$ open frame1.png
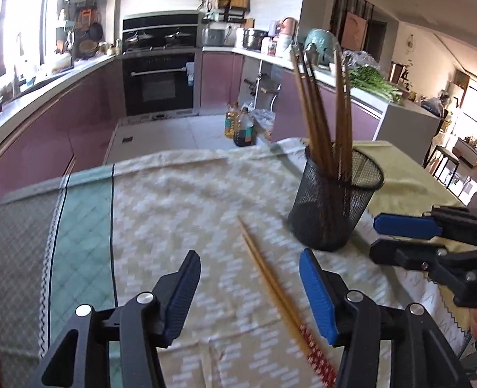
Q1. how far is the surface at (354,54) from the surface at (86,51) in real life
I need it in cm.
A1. 253 centimetres

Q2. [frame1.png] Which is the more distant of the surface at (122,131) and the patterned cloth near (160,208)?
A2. the surface at (122,131)

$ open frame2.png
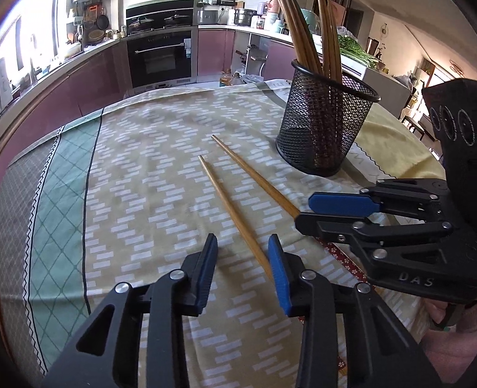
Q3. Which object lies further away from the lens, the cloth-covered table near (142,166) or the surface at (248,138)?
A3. the surface at (248,138)

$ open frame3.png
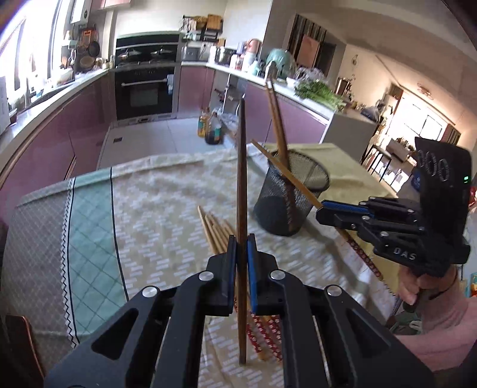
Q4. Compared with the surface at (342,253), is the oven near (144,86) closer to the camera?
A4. nope

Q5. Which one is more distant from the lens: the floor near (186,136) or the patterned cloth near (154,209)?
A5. the floor

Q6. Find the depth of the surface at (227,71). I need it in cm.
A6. 146 centimetres

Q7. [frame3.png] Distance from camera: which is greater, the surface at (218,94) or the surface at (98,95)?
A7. the surface at (218,94)

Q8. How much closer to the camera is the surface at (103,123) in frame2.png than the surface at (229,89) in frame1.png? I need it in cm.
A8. 207 centimetres

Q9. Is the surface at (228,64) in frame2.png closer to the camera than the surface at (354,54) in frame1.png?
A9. nope

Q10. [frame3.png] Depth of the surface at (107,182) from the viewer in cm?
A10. 26 centimetres

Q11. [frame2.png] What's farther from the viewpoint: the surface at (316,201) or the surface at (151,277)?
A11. the surface at (316,201)

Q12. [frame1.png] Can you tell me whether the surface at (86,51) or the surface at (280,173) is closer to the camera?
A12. the surface at (280,173)

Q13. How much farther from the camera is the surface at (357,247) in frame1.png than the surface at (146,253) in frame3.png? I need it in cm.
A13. 4 centimetres

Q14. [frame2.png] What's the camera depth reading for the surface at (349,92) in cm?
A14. 10 centimetres

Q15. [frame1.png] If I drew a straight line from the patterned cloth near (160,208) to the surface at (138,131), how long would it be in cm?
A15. 207 centimetres

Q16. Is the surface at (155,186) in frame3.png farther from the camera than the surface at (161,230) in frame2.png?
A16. yep

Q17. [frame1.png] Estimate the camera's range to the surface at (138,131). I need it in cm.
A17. 201 centimetres

